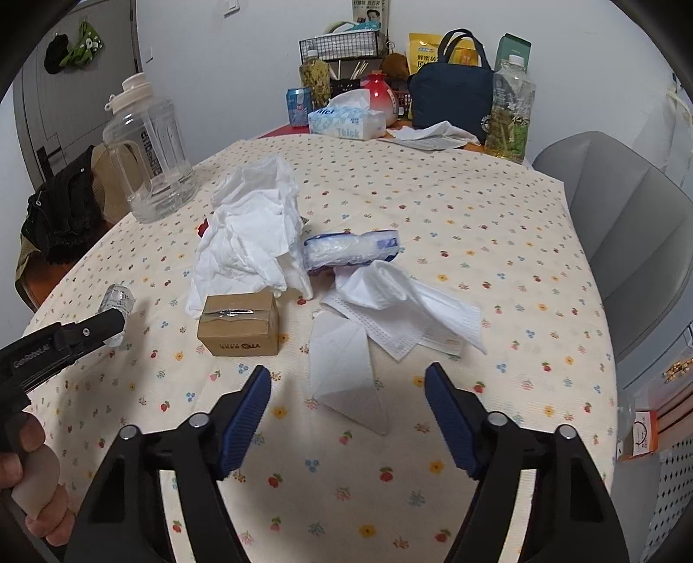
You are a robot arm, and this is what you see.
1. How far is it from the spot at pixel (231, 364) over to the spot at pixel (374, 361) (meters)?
That's roughly 0.090 m.
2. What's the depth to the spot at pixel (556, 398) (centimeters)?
Close to 12.2 cm.
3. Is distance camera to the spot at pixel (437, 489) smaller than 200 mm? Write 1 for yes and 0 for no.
1
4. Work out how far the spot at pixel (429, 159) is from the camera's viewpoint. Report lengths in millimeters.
372 mm from the camera.
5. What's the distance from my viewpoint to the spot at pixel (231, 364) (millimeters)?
156 mm, roughly.
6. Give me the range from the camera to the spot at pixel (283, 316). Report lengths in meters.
Depth: 0.179 m.
